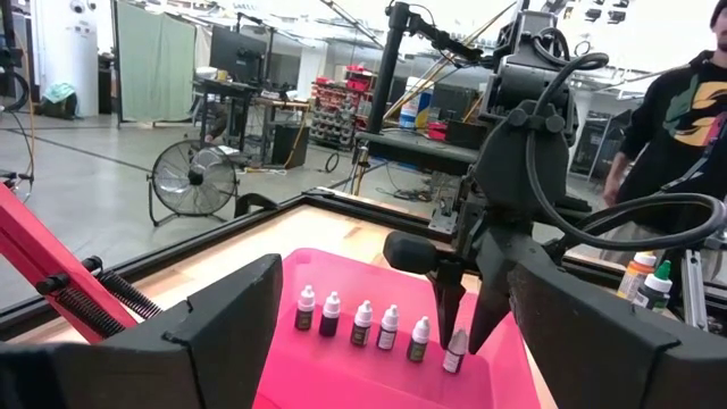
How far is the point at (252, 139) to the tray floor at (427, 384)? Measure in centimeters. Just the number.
407.4
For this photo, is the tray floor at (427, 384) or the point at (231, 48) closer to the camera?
tray floor at (427, 384)
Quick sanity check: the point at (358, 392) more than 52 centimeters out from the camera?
nope
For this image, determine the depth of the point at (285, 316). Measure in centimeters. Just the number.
44.4
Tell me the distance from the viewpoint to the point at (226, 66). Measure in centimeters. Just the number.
357.6
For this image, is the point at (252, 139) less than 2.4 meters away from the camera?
nope
